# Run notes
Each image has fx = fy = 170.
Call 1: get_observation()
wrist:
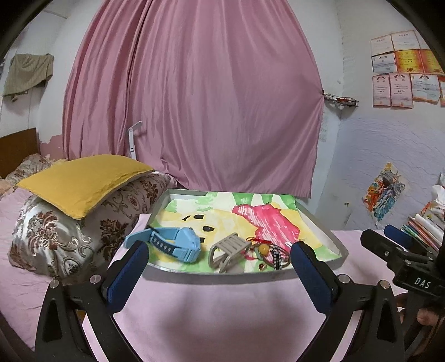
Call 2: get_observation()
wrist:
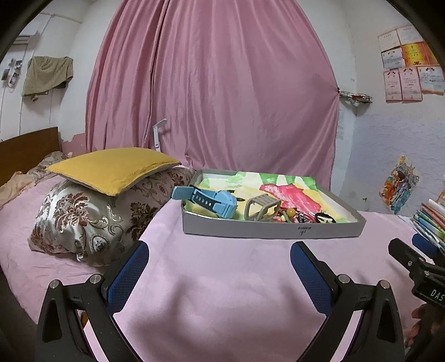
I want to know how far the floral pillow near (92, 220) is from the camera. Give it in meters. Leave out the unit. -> 0.383
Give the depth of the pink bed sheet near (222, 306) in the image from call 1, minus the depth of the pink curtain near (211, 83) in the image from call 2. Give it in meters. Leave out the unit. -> -0.971
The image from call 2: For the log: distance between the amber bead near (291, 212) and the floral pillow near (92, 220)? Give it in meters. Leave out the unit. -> 0.501
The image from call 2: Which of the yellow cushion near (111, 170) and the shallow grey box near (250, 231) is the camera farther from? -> yellow cushion
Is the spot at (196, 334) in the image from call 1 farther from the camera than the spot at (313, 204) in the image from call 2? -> no
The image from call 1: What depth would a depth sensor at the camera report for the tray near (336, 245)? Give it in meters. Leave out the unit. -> 0.271
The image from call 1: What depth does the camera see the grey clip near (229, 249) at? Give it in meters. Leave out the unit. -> 0.206
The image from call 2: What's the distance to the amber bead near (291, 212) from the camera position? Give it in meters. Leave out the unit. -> 0.283
